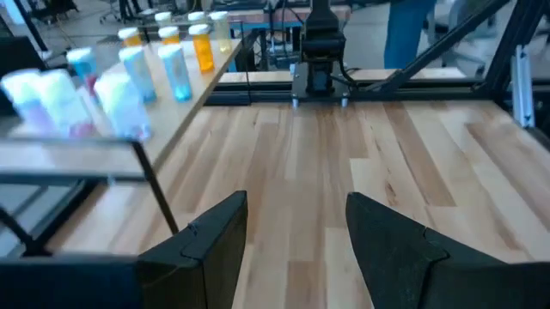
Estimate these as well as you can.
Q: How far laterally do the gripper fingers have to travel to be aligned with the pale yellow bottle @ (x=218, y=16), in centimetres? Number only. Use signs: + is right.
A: -11
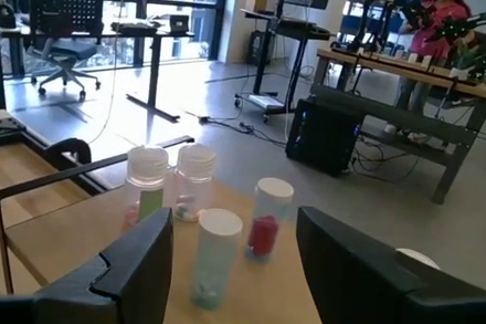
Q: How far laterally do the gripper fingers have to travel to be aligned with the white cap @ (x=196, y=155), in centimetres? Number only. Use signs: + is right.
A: -2
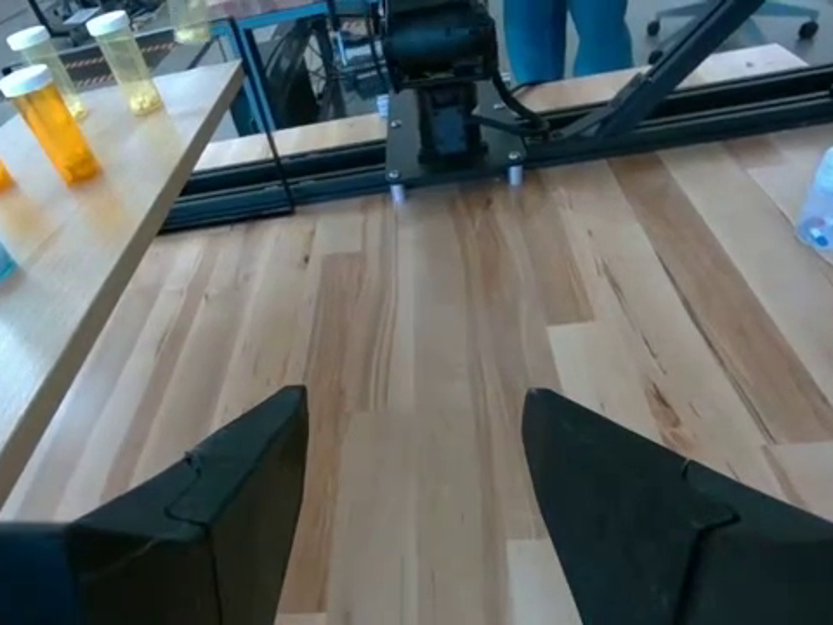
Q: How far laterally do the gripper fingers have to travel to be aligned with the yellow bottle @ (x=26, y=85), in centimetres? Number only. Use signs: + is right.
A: -20
